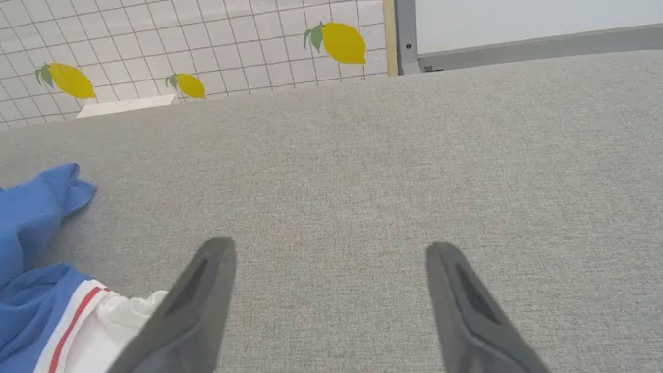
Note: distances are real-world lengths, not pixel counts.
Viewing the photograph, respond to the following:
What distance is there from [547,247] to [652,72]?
227 millimetres

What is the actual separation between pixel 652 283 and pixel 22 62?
1.04 m

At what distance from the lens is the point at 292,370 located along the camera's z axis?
23.5cm

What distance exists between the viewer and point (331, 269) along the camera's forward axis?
0.916ft

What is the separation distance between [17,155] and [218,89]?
0.53 meters

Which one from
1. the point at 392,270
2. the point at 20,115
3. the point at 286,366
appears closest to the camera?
the point at 286,366

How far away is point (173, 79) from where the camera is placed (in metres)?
0.92

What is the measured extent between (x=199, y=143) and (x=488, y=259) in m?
0.25

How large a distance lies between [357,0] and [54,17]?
537 mm

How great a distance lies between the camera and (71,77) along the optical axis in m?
0.92

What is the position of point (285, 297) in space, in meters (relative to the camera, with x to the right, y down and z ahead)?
(-0.026, 0.062, 0.267)

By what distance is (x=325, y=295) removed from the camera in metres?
0.27

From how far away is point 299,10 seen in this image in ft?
2.71

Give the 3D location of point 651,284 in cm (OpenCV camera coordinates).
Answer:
(16.4, 5.0, 25.0)

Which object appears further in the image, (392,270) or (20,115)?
(20,115)

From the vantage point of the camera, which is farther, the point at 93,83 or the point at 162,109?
the point at 93,83

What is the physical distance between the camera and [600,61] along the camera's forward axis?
424 mm

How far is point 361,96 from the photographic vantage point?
42.3cm

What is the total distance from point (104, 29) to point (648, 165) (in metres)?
0.86

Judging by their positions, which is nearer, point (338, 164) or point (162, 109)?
point (338, 164)

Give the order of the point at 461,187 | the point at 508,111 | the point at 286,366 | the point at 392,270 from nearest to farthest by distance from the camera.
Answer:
the point at 286,366, the point at 392,270, the point at 461,187, the point at 508,111

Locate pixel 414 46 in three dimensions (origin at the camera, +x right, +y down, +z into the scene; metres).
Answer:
(0.156, -0.263, 0.936)

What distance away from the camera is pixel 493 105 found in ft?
1.27
